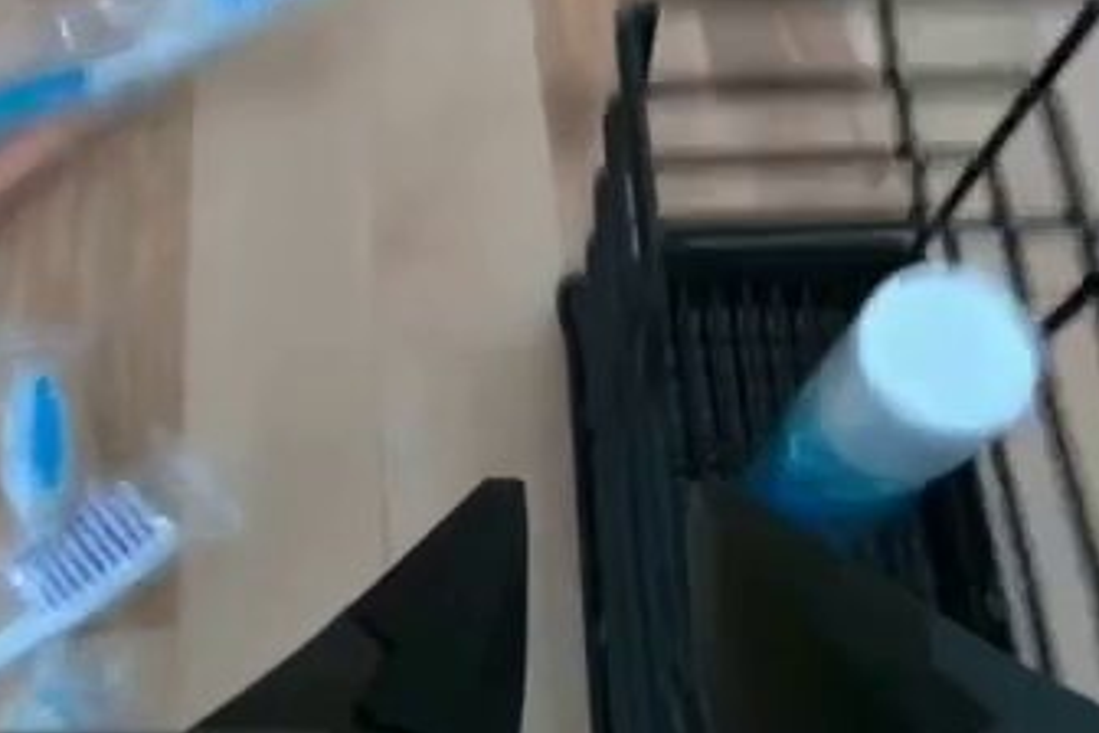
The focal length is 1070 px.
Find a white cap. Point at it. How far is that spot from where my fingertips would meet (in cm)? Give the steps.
Where the fingertips would meet: pixel (609, 521), depth ~ 10.9 cm
White cap: pixel (924, 387), depth ~ 12.8 cm
Ahead = object depth - fingertip depth = 12.8 - 10.9 = 1.9 cm
Right of the fingertips ~ 4.0 cm
Down from the fingertips ~ -1.3 cm
Distance = sqrt(ahead**2 + right**2 + down**2) = sqrt(1.9**2 + 4.0**2 + (-1.3)**2) = 4.6 cm
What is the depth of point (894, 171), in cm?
26.1
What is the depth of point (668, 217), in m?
0.254
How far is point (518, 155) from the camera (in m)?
0.261
